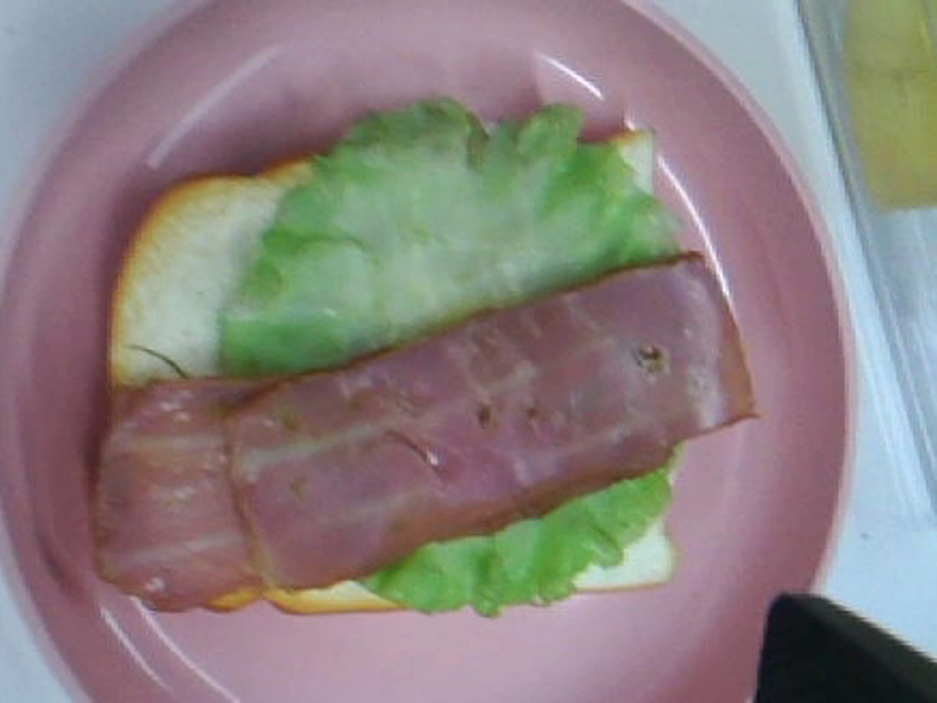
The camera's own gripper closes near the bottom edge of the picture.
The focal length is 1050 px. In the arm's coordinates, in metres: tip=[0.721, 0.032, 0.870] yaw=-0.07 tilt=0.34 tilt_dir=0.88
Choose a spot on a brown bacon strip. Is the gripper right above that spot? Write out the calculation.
Brown bacon strip: pixel (474, 436)
Spot straight below the gripper: (230, 501)
Offset right in the image ~ 0.055 m
Offset up in the image ~ 0.013 m
Image right, in the arm's axes = (cos(yaw), sin(yaw)) = (cos(-0.07), sin(-0.07)) = (0.998, -0.070)
Image up, in the arm's axes = (-sin(yaw), cos(yaw)) = (0.070, 0.998)
Move = offset right * image right + offset up * image up = 0.055 * (0.998, -0.070) + 0.013 * (0.070, 0.998) = (0.056, 0.009) m
Goal = tip + move = (0.721, 0.032) + (0.056, 0.009) = (0.777, 0.041) m
Distance to move = sqrt(0.056**2 + 0.009**2) = 0.057 m
Lined up (within 0.02 m)? 0.057 >= 0.02, so no
